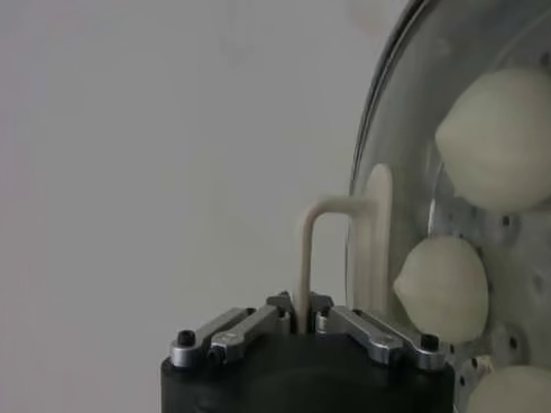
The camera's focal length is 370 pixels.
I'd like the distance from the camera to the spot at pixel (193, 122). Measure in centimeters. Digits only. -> 48.8
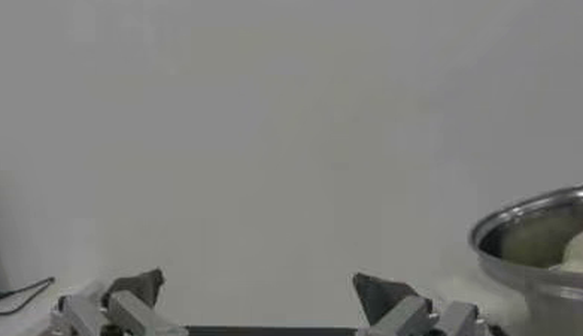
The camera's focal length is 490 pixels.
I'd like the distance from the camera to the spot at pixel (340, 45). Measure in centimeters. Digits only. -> 70.3
